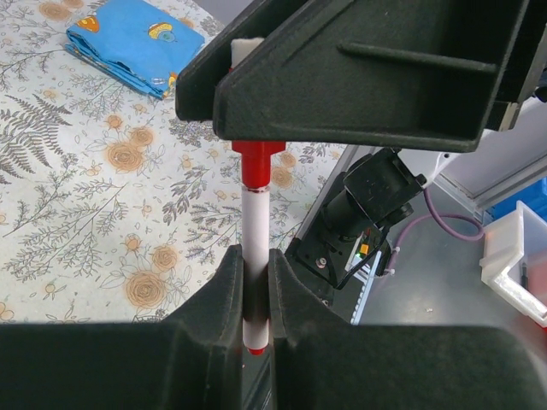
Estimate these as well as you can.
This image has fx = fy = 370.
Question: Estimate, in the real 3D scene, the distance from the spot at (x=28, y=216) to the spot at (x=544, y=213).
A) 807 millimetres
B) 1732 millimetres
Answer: A)

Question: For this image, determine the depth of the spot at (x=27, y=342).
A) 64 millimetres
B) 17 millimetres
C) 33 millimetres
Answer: C)

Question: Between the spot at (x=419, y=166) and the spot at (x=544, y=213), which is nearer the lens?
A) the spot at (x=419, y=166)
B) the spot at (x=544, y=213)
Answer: A)

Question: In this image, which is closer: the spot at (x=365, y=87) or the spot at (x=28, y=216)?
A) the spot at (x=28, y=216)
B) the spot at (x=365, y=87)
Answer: B)

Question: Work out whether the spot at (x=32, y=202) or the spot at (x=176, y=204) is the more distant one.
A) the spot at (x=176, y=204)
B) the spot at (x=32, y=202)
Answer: A)

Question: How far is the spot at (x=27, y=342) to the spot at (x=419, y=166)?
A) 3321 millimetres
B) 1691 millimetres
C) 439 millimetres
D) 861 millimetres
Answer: C)

